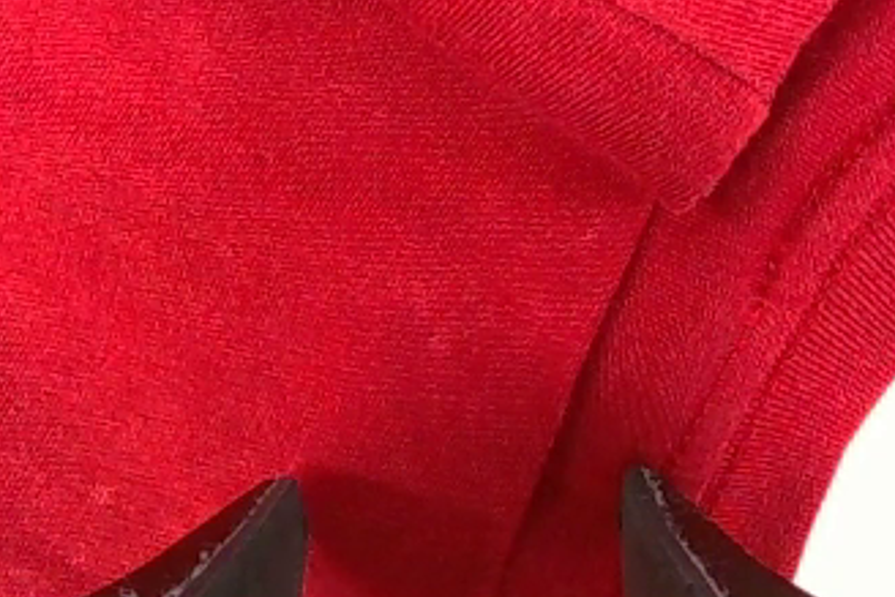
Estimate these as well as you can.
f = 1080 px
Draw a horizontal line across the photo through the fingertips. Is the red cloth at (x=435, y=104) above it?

Yes.

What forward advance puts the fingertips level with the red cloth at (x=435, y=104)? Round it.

About 0.03 meters along the axis.

